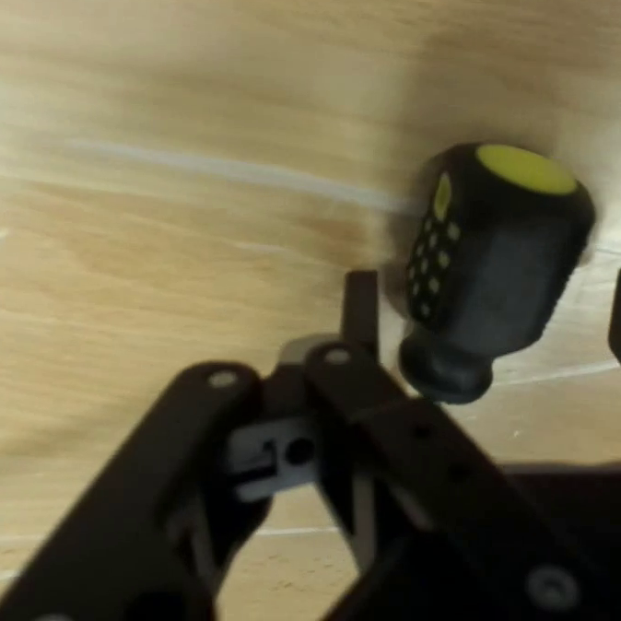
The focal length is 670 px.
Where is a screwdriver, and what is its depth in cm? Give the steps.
Pixel: (500, 262)
Edges: (409, 253), (558, 300)
Size in the image = √((558 - 409)² + (300 - 253)²) = 156 px
Physical size ≈ 3.3 cm
Depth = focal length × physical size / size in the image = 670 × 3.3 / 156 = 14.2 cm
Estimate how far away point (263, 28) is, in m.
0.127
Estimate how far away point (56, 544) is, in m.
0.082
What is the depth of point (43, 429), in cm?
17.8
